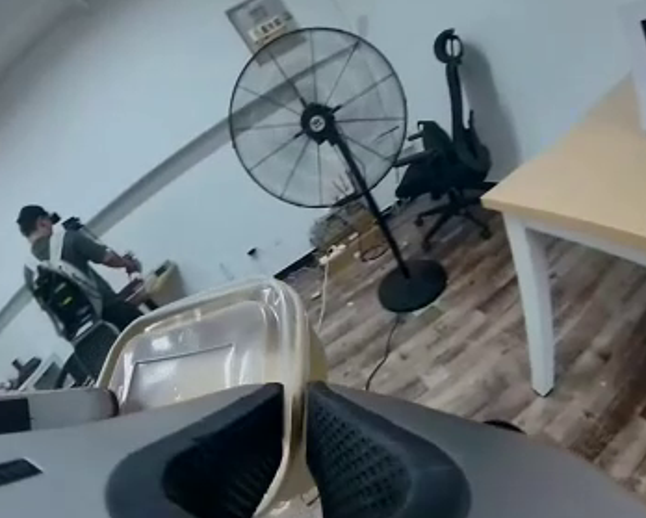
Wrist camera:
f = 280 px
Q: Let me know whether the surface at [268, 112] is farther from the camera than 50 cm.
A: yes
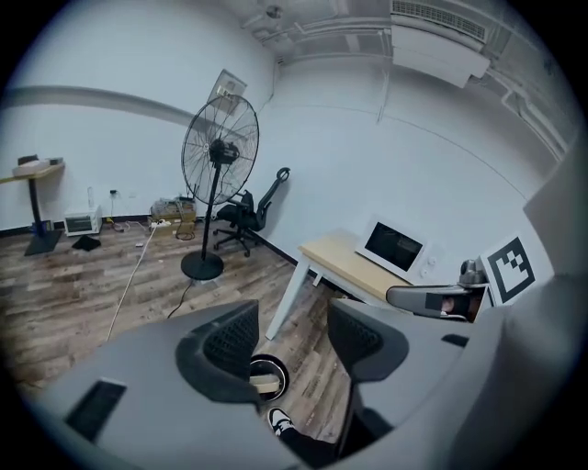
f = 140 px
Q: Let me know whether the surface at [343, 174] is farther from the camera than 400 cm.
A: no
